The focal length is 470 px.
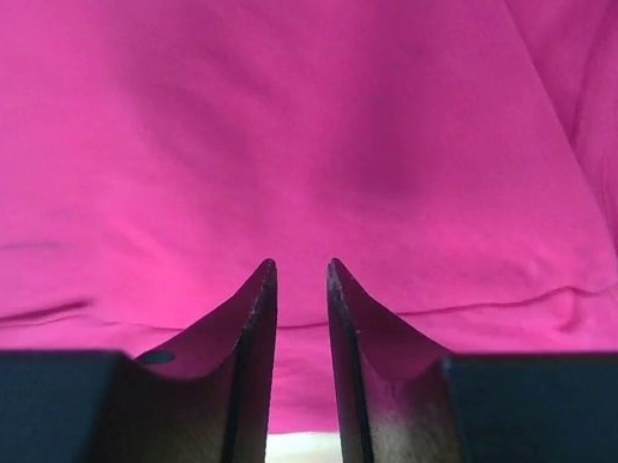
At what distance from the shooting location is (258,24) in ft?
0.45

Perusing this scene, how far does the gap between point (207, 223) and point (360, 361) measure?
0.12 meters

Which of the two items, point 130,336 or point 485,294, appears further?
point 130,336

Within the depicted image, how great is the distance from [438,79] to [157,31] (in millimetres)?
89

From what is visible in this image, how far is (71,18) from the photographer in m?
0.15

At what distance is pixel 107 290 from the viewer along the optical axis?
8.67 inches

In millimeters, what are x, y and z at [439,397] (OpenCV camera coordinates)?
(10, 13, 36)

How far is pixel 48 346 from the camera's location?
25.1 cm

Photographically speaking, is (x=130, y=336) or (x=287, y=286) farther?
(x=130, y=336)

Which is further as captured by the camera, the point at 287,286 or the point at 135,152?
the point at 287,286

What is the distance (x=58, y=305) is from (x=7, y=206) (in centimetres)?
5.8

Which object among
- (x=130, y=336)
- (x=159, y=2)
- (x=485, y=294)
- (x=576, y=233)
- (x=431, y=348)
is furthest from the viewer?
(x=130, y=336)

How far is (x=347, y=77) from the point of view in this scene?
5.58 inches

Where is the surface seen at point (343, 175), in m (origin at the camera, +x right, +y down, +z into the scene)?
(0.012, -0.020, 0.162)

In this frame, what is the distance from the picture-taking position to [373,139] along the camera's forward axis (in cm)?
15.2

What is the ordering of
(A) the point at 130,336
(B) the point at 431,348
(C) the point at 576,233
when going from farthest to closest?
(A) the point at 130,336
(C) the point at 576,233
(B) the point at 431,348

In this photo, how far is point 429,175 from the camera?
156mm

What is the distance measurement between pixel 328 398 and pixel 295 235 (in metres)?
0.10

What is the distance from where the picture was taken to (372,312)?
0.10 m

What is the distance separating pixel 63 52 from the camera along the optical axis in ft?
0.50

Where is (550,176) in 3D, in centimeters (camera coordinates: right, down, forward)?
(7.9, -1.8, 15.1)

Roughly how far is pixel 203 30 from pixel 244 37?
0.52 inches

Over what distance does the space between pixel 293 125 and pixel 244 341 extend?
89 millimetres
